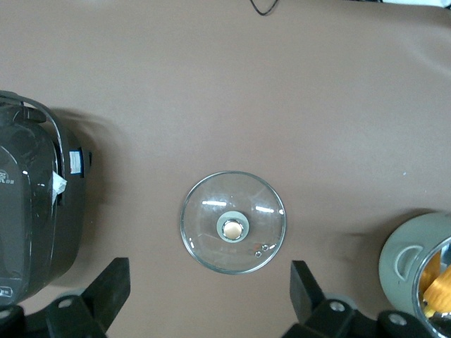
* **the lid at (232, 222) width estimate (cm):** 24
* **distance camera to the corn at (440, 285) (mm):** 549
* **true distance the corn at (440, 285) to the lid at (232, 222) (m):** 0.44
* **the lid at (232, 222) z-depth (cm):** 58
